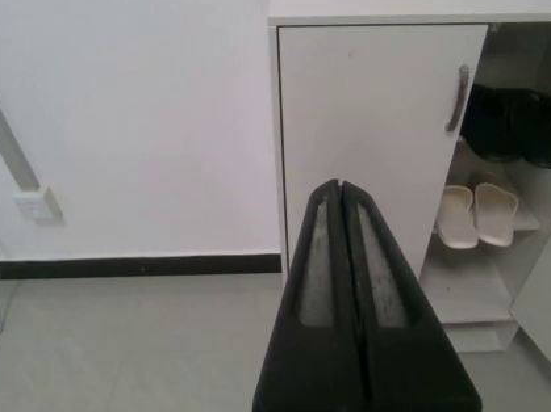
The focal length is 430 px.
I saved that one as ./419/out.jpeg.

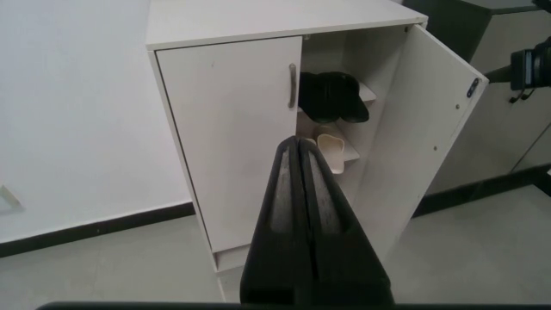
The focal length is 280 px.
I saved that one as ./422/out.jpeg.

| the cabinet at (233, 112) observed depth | 0.492 meters |
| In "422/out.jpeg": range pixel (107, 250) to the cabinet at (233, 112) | 0.745 meters |
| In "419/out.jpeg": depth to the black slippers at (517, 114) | 0.612 meters |
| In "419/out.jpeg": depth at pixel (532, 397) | 0.834 meters |
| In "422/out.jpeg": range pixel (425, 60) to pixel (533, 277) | 0.902 meters |
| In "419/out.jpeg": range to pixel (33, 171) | 0.906 meters |
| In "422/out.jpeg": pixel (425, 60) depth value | 0.509 meters |
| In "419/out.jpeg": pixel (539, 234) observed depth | 0.732 meters |
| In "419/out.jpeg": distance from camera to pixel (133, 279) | 1.100 meters |
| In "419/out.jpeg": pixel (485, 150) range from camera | 0.566 meters |
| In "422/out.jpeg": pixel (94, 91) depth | 0.655 meters |
